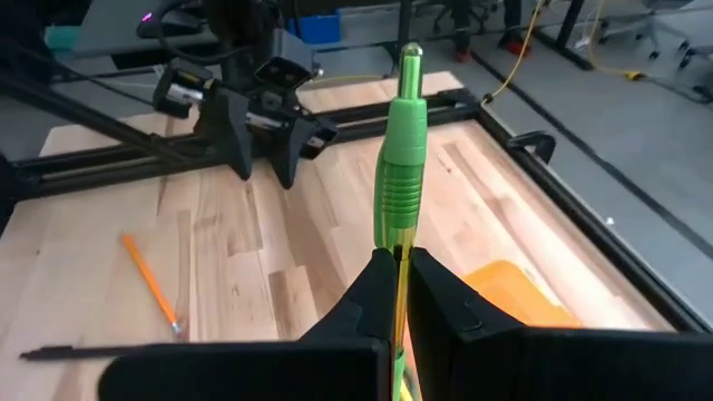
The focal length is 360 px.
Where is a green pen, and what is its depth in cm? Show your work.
Pixel: (402, 154)
Endpoints: (374, 218), (417, 222)
Apparent span = sqrt((417 - 374)**2 + (222 - 218)**2) = 43 px
True span ~ 1.2 cm
Distance from the camera = focal length * true span / apparent span = 360 * 1.2 / 43 = 10.0 cm
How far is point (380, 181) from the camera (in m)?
0.101
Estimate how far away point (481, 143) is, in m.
0.619
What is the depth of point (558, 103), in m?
2.506
